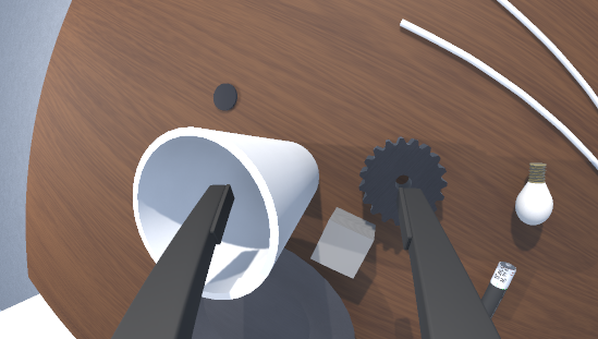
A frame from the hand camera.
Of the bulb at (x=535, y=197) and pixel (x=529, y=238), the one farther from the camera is pixel (x=529, y=238).
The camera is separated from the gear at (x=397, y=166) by 0.167 meters.
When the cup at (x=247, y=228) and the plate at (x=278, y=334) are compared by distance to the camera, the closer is the cup.
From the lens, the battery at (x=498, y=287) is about 0.167 meters away.
